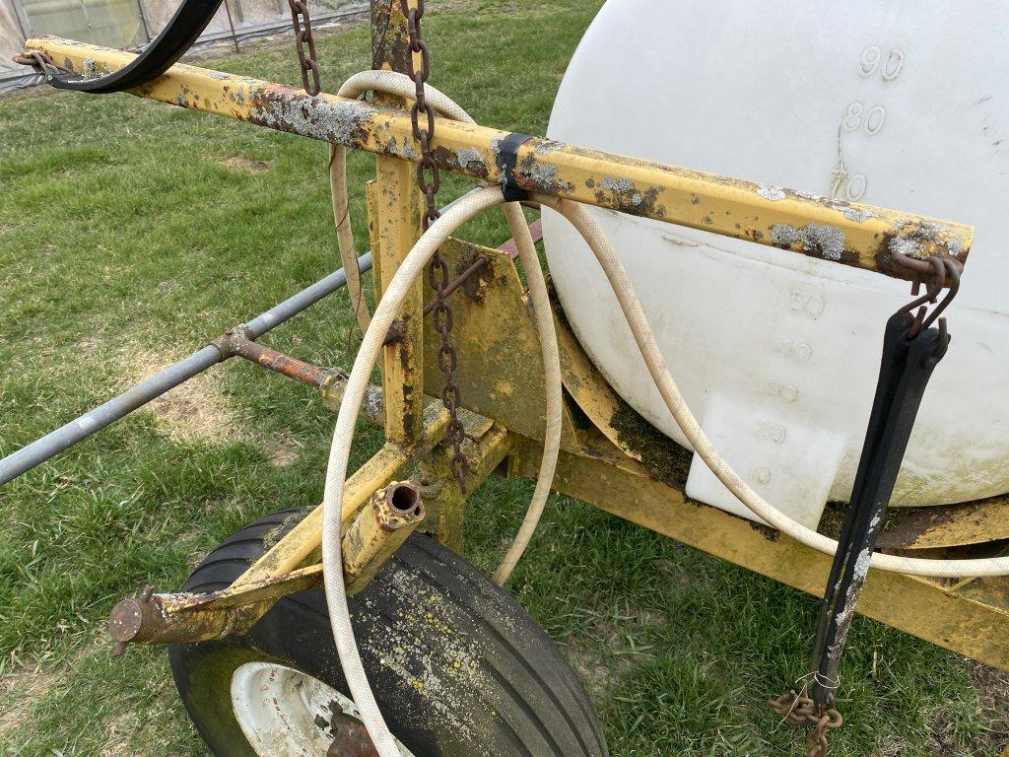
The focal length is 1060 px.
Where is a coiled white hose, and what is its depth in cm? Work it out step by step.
Location: (528, 260)
Endpoints: (367, 71), (544, 507)
Size in the image = sqrt((544 - 367)^2 + (507 - 71)^2) = 471 px
Physical size: about 61.8 cm
Depth = focal length * physical size / size in the image = 1060 * 61.8 / 471 = 139.1 cm
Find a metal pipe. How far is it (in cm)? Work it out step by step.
Location: (279, 362)
Endpoints: (226, 341), (331, 379)
Size in the image = sqrt((331 - 226)^2 + (379 - 341)^2) = 112 px
Physical size: about 19.0 cm
Depth = focal length * physical size / size in the image = 1060 * 19.0 / 112 = 179.8 cm
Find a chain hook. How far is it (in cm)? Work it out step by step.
Location: (932, 290)
Endpoints: (926, 328), (933, 255)
Size in the image = sqrt((933 - 926)^2 + (328 - 255)^2) = 73 px
Physical size: about 6.4 cm
Depth = focal length * physical size / size in the image = 1060 * 6.4 / 73 = 92.9 cm
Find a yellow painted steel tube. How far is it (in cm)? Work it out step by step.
Location: (556, 165)
Endpoints: (27, 44), (966, 256)
Size in the image = sqrt((966 - 27)^2 + (256 - 44)^2) = 963 px
Physical size: about 96.9 cm
Depth = focal length * physical size / size in the image = 1060 * 96.9 / 963 = 106.7 cm
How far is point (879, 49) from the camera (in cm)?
120.2
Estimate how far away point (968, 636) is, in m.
1.39
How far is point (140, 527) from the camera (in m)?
2.28
